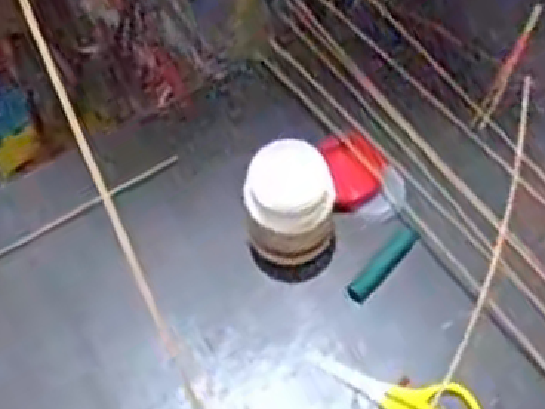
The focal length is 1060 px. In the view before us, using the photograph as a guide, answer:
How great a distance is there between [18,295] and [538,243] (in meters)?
0.359

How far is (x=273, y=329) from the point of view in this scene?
2.311 feet

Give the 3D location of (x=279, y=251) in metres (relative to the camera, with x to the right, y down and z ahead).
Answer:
(0.005, 0.031, 0.701)

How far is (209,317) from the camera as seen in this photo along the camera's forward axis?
2.314ft

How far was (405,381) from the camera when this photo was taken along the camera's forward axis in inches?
27.28

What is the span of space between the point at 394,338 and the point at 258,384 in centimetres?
9.5

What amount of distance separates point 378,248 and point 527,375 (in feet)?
0.431

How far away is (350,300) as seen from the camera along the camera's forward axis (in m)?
0.716

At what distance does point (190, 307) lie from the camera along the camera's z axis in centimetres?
70.6

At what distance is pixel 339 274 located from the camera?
2.374 feet

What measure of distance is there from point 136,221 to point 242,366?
0.391ft

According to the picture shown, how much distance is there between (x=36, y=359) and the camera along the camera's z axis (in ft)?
2.345

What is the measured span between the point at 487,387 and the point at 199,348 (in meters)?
0.190

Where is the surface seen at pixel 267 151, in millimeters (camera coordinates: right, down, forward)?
(-3, -34, 690)

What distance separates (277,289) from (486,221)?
0.503ft

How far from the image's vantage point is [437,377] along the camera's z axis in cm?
69.1

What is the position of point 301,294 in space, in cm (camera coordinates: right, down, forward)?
(2.0, 6.1, 71.7)

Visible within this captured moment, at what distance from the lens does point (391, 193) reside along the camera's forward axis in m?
0.752
